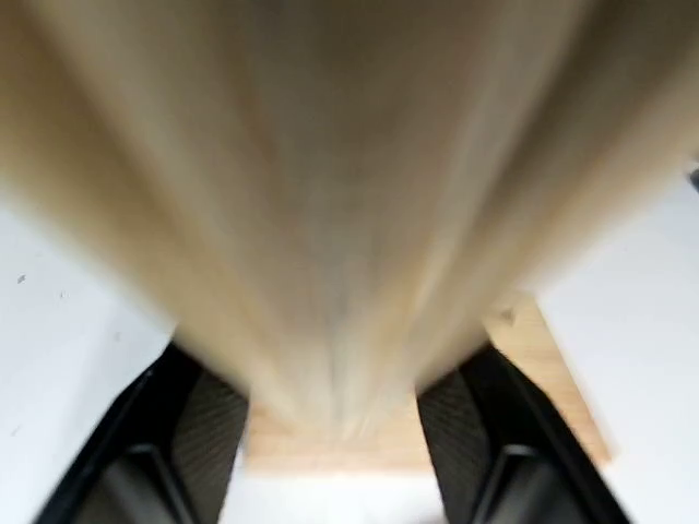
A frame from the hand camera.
the leg at <328, 195> further than 3 cm from cam
Answer:
Yes
From where this photo was taken, how far away is the point at <217, 124> (centimeters)?
Answer:
6.9
How far back from the lens is the point at <498, 123> (centimeters)?
Answer:
6.6
What depth does the camera see the point at <440, 95> at (centimeters)?
Answer:
6.3
What's the camera depth reading for the point at <142, 108> (centimeters)?
Answer:
7.0
Can you estimate how far the point at <58, 60> is from the leg at <328, 195> (centimeters)?
Answer:
6.8
Estimate, in the real 3D scene, the distance from the point at <217, 124> to the point at <498, 123>. Give it in centimeters.
Answer:
5.7
